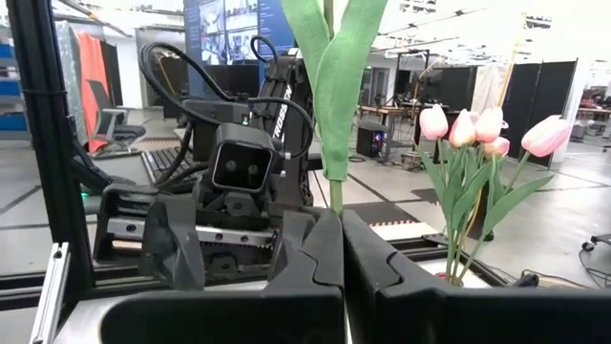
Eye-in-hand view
If you measured from the camera, would the surface at (552, 272) or the surface at (74, 68) be closer? Answer: surface at (552, 272)
Could you estimate how far the surface at (508, 196) is from the camera (m)? Answer: 0.36
Along the viewing direction, how far away is the surface at (10, 175) (m)? Answer: 3.35
